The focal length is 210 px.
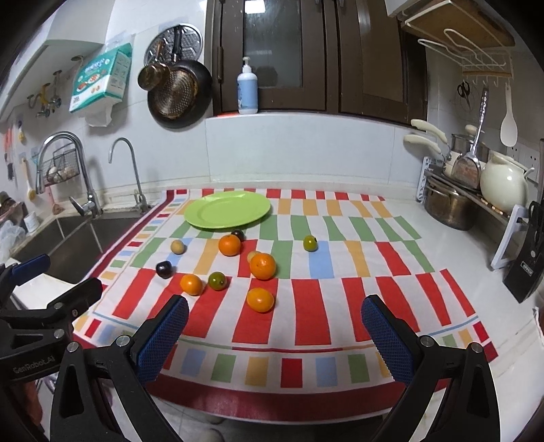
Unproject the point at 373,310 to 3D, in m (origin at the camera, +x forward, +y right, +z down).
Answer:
(0.091, 0.049, 0.038)

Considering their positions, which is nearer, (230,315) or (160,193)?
(230,315)

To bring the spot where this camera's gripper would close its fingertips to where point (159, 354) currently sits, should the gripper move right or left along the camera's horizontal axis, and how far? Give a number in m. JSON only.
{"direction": "left", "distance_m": 0.051}

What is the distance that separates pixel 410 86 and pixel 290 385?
0.872 m

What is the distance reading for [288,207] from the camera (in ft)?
1.804

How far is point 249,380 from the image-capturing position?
7.09 inches

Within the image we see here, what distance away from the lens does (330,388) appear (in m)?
0.168

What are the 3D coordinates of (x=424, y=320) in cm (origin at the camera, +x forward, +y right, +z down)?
(22.7, 21.5, 12.4)

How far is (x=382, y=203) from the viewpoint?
57.4cm

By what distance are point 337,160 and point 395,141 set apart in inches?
8.35

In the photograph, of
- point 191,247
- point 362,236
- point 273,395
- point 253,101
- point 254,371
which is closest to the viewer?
point 273,395

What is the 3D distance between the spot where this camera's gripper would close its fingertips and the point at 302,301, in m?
0.164

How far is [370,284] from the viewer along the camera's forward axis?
300 mm

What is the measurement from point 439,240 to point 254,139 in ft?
1.886

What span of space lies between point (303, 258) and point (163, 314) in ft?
0.976

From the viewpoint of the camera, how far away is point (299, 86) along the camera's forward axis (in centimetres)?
53.7

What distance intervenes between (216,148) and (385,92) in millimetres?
596

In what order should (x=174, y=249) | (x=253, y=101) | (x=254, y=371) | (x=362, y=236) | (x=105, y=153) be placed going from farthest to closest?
(x=105, y=153), (x=253, y=101), (x=362, y=236), (x=174, y=249), (x=254, y=371)

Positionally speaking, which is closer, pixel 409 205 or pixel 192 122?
pixel 192 122

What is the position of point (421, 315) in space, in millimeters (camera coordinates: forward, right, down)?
(234, 213, 119)

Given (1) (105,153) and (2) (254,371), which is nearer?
(2) (254,371)

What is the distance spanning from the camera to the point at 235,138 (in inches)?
22.26

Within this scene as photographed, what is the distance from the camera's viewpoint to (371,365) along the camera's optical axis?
0.185m

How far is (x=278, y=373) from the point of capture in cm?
18.8

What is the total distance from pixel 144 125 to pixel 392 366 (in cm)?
78.9

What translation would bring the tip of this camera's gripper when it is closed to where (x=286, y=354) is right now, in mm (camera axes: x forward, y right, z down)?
(80, 12, 99)

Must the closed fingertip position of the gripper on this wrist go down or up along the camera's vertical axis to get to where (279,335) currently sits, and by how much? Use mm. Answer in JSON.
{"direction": "down", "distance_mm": 85}
